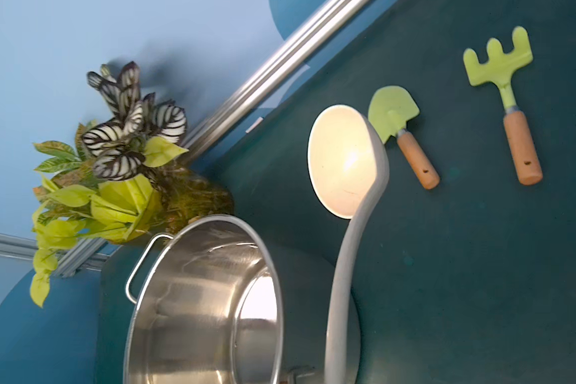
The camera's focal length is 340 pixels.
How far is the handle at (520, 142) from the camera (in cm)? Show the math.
Real span ≈ 8.4 cm
Edge pixels: (511, 111), (532, 184)
Span in pixels = √((532 − 511)² + (184 − 111)²) = 76 px
Depth = focal length × real span ÷ span in pixels = 340 × 8.4 ÷ 76 = 37.6 cm
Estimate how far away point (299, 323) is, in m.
0.332
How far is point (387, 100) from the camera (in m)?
0.515
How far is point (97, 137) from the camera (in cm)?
43.3
